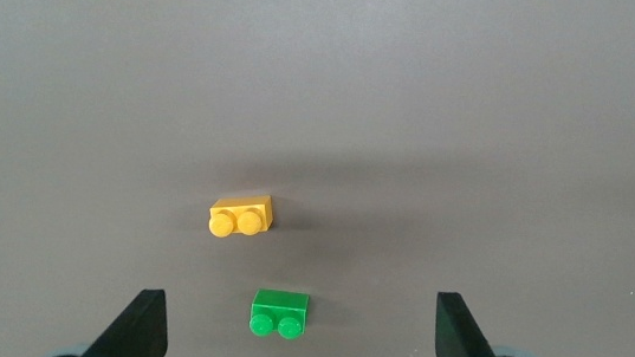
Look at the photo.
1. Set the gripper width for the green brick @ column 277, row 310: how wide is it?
Approx. 6.2 cm.
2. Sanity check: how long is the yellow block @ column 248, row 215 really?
Approx. 6.5 cm.
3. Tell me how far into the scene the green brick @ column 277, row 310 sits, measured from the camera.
Approx. 52.3 cm.
